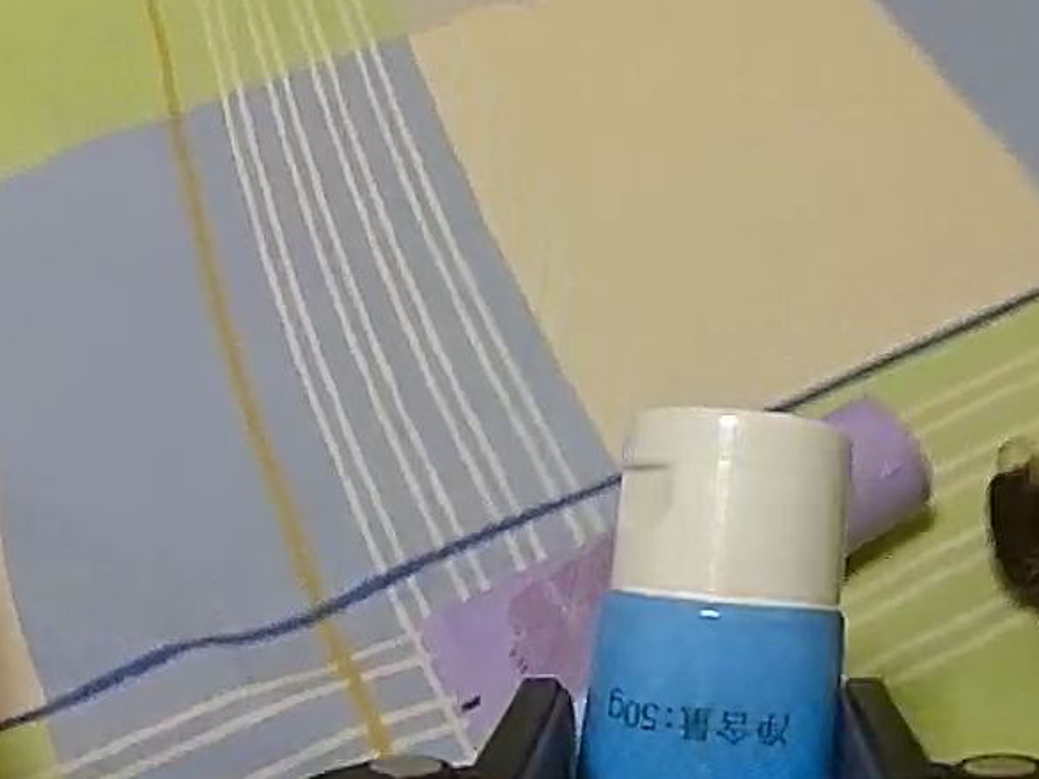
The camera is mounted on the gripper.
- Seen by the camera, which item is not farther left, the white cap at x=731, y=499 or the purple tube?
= the white cap
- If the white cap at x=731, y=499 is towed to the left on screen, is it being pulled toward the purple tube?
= yes
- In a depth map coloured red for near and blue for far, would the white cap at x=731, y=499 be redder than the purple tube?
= yes
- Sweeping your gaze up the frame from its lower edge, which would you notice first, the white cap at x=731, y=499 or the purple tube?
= the purple tube
